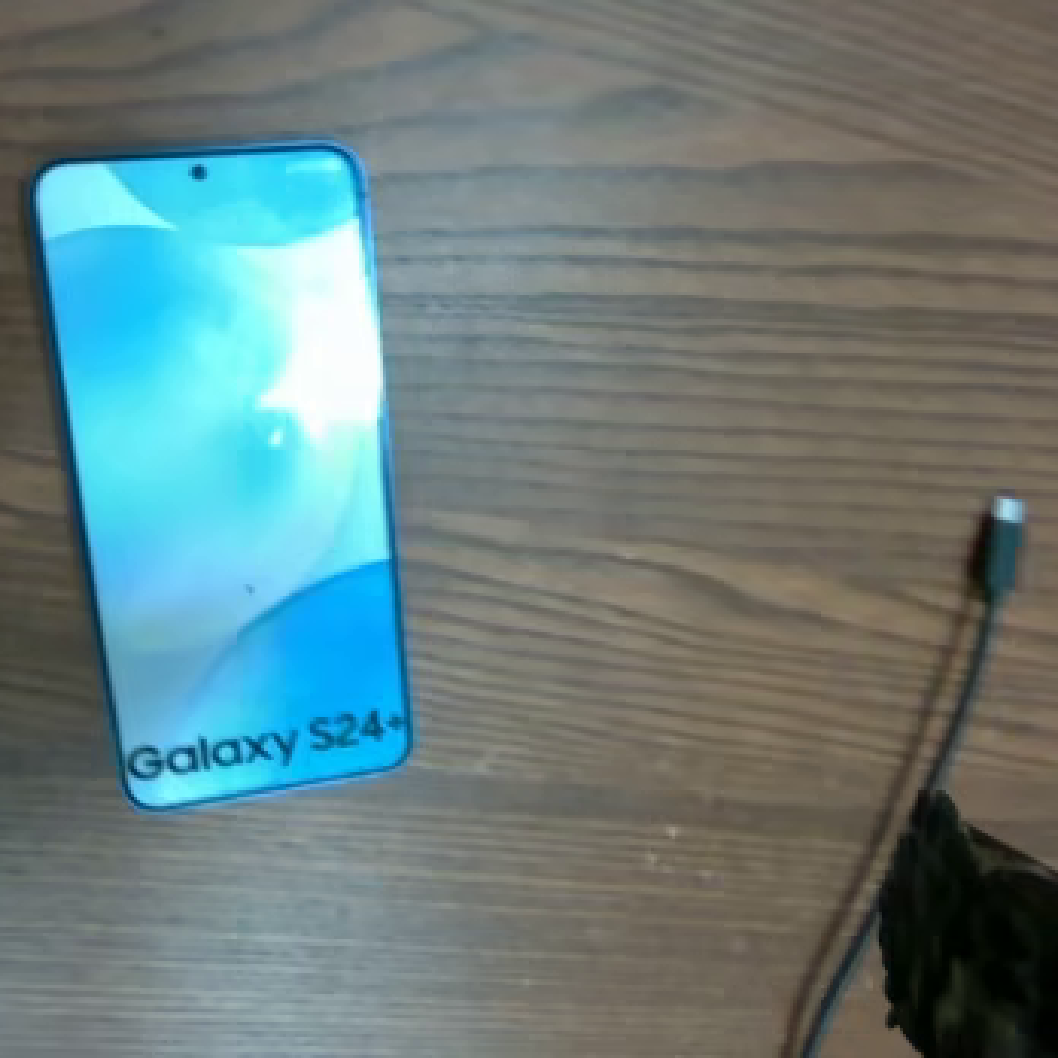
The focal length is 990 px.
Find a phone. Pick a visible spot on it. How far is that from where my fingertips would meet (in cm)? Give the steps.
Where the fingertips would meet: pixel (425, 862), depth ≈ 9.5 cm
Phone: pixel (199, 241), depth ≈ 22.6 cm
Forward = object depth − fingertip depth = 22.6 − 9.5 = 13.1 cm
Right of the fingertips ≈ -5.3 cm
Down from the fingertips ≈ -9.6 cm
Distance = √(forward² + right² + down²) = √(13.1² + (-5.3)² + (-9.6)²) = 17.1 cm
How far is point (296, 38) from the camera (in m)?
0.23
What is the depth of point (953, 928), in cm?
8.8
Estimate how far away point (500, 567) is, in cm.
26.8
